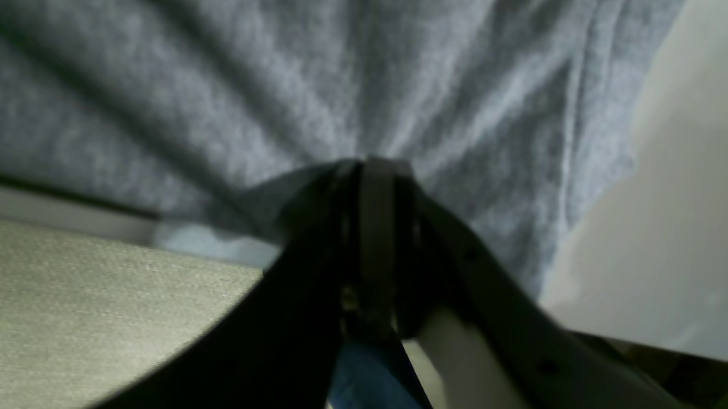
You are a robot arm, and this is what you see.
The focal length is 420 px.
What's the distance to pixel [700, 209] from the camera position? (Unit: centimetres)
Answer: 16.6 centimetres
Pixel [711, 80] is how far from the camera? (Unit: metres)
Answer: 0.135 metres
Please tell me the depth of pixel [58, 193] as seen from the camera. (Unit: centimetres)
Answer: 9.2 centimetres
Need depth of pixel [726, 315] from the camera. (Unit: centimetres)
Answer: 22.2 centimetres
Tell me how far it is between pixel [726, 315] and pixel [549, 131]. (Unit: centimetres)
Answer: 21.0 centimetres
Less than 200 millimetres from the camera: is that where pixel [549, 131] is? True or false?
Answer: true
